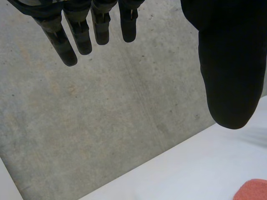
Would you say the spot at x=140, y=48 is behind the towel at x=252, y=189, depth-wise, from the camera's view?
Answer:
yes
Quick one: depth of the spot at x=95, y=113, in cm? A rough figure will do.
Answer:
I'd estimate 66cm.
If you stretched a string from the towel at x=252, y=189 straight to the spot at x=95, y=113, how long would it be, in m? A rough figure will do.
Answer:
Estimated: 0.53m.
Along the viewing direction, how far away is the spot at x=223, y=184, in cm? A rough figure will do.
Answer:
It's roughly 43cm from the lens.
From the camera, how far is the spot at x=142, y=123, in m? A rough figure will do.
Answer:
Maybe 0.70m.
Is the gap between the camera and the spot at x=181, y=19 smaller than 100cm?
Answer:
yes
